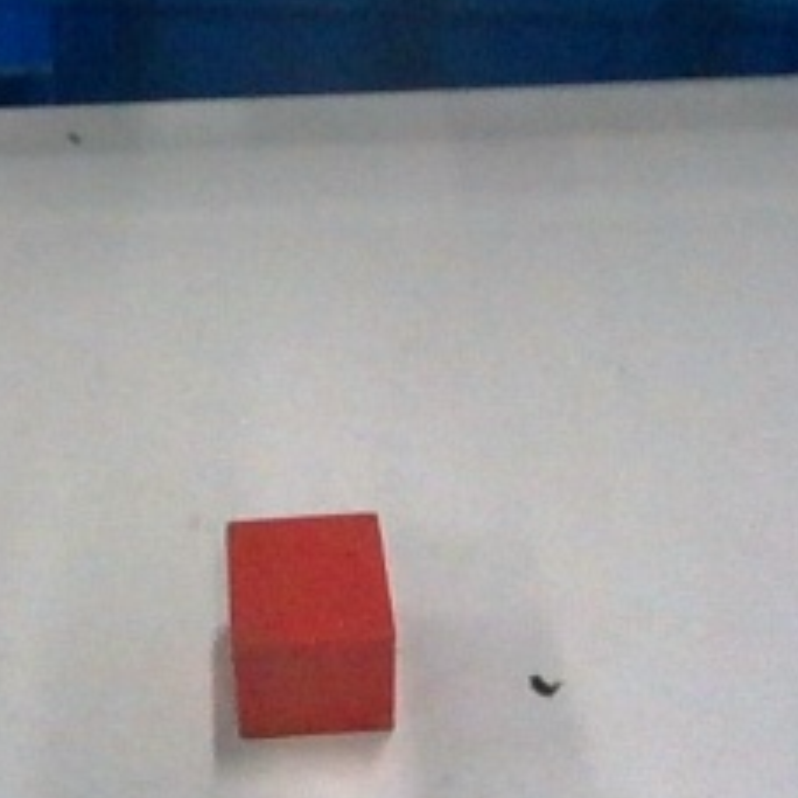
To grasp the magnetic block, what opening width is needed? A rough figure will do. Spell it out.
thirty-six millimetres
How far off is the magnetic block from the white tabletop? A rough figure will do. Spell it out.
one hundred seventy-five millimetres
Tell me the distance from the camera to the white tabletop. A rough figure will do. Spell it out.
four hundred fifty-seven millimetres
